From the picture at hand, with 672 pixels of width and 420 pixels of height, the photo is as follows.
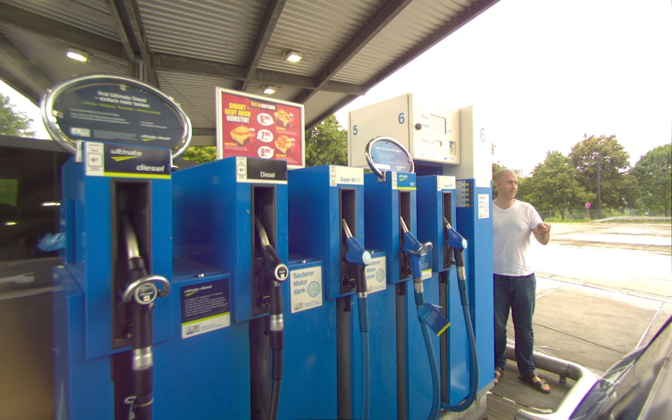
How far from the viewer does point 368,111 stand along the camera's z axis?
2203mm

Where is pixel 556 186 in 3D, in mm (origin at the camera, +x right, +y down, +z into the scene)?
(31528, -2635, 48686)

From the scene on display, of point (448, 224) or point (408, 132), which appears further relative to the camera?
point (448, 224)

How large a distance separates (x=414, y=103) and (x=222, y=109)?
979 mm

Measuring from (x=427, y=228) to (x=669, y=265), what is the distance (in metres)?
16.7

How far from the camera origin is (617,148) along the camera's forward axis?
48.7 metres

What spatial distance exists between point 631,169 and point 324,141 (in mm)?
68329

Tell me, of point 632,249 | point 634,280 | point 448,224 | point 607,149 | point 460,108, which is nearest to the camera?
point 460,108

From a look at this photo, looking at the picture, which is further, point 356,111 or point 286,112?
point 356,111

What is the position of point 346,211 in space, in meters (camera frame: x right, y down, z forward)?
(0.09, 0.03, 2.03)

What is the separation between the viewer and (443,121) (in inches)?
72.0

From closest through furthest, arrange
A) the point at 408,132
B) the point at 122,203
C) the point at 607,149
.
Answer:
1. the point at 122,203
2. the point at 408,132
3. the point at 607,149

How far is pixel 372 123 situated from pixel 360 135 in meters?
0.14

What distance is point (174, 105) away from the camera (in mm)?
1019

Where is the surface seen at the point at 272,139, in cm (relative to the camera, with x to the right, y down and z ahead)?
(-25, -28, 150)

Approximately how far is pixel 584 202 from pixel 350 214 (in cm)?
5878

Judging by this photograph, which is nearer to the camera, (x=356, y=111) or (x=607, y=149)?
(x=356, y=111)

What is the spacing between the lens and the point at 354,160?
5.29 ft

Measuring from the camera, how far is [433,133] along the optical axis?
2084 mm

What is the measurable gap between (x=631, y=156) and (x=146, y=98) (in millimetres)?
66705

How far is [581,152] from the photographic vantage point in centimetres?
4973

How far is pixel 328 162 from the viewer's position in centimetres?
141

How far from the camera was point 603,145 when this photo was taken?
4944cm
